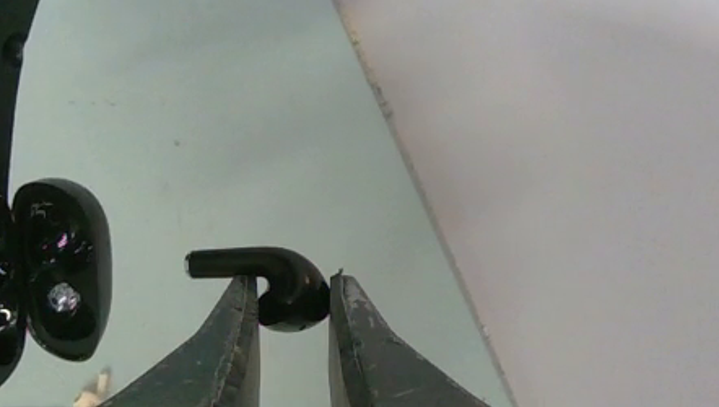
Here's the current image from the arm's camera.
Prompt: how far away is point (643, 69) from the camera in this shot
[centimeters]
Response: 59.4

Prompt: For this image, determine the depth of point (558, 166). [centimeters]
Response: 66.6

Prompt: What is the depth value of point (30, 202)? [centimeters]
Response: 15.9

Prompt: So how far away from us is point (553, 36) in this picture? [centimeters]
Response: 62.1

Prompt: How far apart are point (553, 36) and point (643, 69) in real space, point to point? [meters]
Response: 0.078

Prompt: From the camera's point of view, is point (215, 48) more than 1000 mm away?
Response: no

